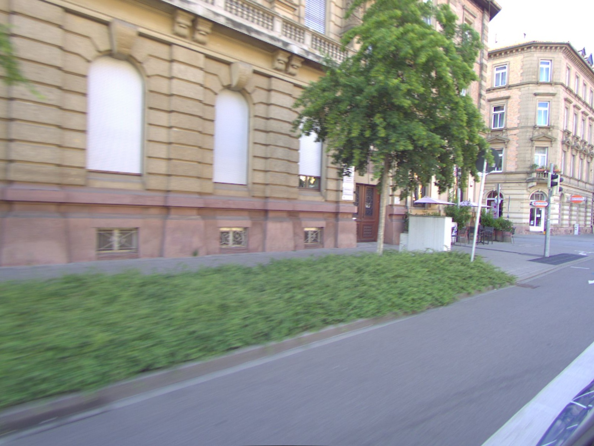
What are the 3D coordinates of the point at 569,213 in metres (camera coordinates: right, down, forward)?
(25.19, -0.86, 34.89)

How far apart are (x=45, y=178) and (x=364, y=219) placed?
38.9ft

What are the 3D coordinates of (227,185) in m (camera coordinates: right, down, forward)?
(-2.15, -1.12, 11.34)

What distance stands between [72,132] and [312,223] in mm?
7842

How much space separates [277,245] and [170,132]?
15.5 ft

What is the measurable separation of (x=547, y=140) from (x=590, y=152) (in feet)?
36.8

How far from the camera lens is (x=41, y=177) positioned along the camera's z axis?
7.85m

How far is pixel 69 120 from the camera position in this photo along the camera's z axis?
8.22 metres

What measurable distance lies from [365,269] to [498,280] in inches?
141

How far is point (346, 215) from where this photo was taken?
14.5m

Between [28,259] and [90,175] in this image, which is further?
[90,175]

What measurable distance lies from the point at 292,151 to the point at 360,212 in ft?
15.9

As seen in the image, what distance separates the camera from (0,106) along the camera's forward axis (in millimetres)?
7427

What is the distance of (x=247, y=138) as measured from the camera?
11809mm

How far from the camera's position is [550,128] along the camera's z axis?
32.1 m

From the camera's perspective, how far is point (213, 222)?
1070cm

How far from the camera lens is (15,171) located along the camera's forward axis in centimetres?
751

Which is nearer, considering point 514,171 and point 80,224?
point 80,224

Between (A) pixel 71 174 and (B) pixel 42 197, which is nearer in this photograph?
(B) pixel 42 197

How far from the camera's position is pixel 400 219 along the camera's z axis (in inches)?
659

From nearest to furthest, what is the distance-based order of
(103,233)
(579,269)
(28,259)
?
(28,259) → (103,233) → (579,269)

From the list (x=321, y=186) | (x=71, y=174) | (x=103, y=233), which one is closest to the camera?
(x=71, y=174)

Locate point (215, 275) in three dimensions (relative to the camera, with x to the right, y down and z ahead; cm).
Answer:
(-147, 90, 659)
